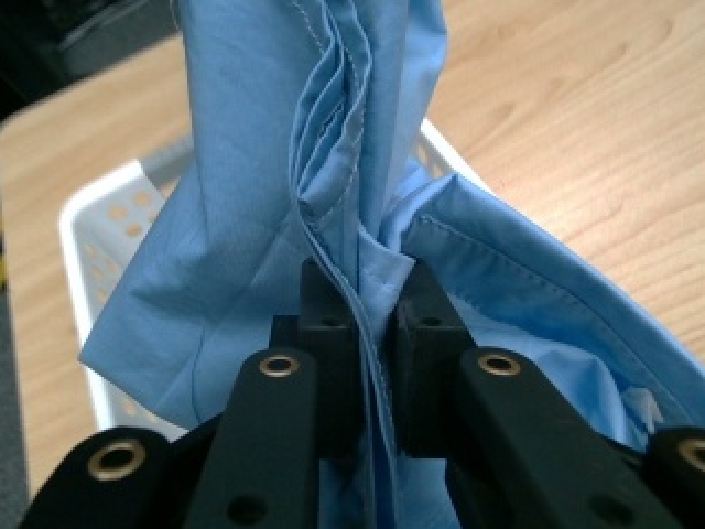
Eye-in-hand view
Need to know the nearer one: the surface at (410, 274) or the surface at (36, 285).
surface at (410, 274)
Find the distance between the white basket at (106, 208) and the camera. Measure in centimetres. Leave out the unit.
22.6
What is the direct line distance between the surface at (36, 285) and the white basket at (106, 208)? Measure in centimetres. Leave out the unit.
11.8
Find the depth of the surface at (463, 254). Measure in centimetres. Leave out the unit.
13.1
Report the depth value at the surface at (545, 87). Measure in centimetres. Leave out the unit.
31.1
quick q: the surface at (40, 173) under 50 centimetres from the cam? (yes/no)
Yes.
